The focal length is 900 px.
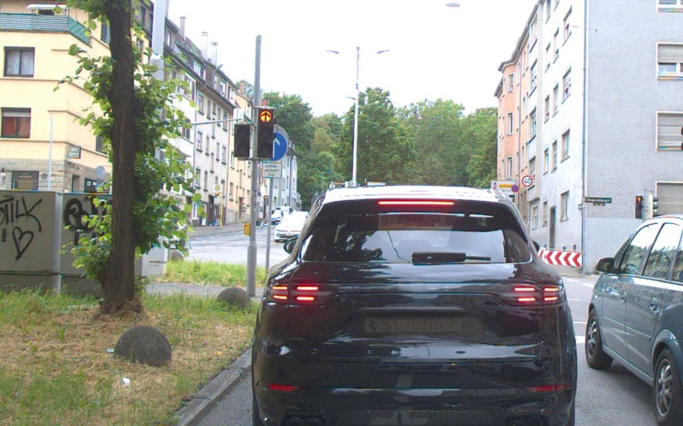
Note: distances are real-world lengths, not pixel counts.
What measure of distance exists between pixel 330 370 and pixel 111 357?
3557mm

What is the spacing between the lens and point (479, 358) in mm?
4788

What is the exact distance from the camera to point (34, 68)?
48.5 meters

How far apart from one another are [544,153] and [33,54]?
27.4 m

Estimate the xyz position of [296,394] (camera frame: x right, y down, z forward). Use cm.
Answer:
(-25, 95, 498)

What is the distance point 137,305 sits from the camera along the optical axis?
33.2ft

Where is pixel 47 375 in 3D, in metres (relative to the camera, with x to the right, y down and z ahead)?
(-2.23, 1.18, 7.11)

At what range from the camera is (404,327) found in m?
4.82

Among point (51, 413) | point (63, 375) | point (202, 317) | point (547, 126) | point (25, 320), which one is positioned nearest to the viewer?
point (51, 413)

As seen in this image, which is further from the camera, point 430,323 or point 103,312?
point 103,312

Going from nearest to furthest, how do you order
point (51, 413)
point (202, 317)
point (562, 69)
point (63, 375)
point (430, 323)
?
point (430, 323), point (51, 413), point (63, 375), point (202, 317), point (562, 69)

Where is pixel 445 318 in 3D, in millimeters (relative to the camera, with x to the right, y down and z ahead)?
(568, 552, 4873)

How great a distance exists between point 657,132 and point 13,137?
32.3 m

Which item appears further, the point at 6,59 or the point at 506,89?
the point at 506,89

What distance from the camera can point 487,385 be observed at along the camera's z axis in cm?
475

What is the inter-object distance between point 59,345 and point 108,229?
229 cm

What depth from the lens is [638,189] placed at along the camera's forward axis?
116 feet

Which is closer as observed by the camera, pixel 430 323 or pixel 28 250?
pixel 430 323

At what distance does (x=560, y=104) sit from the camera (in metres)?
43.0

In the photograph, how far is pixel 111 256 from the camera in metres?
10.3

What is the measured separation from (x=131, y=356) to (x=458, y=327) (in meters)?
3.89

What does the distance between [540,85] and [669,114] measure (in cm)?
1494

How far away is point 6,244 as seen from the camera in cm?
1274
